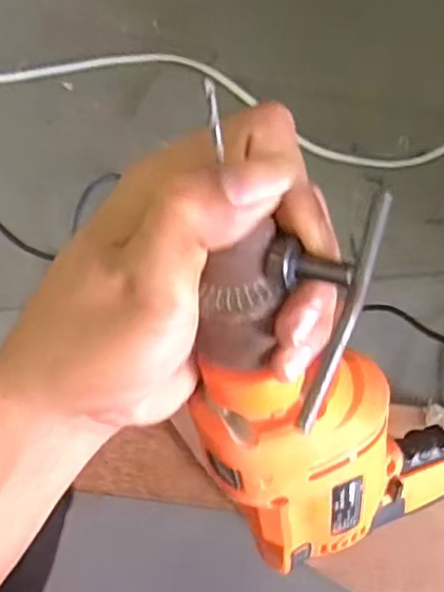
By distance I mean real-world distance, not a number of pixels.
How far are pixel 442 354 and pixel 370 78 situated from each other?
33.9 centimetres

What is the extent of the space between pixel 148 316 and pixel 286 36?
2.315 feet

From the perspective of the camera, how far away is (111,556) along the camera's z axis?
0.681m

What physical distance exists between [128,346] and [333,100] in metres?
0.678

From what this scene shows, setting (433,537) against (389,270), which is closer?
(433,537)

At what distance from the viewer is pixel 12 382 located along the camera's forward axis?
24.0cm

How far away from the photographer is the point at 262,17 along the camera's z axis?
0.844 meters

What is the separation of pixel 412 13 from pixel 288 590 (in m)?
0.678

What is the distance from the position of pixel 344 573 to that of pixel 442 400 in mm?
216

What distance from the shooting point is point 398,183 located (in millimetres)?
799

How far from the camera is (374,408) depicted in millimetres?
286

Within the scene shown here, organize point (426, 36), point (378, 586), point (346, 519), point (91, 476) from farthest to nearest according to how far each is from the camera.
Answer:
point (426, 36) > point (91, 476) > point (378, 586) > point (346, 519)

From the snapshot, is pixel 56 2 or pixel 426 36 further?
pixel 56 2

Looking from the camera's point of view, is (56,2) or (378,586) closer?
(378,586)

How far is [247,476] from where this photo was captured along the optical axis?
0.901 feet

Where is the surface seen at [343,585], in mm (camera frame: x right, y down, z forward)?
(127, 301, 643)

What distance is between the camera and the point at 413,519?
64.4cm

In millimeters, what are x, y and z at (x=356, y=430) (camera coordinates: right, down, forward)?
(59, 59, 280)

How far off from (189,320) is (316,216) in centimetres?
5.3

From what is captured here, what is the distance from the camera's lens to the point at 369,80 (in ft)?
2.707

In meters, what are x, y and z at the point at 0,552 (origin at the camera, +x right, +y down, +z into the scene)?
(-0.097, 0.112, 0.274)

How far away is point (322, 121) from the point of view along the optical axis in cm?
83.1

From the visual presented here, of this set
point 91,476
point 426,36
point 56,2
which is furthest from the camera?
point 56,2
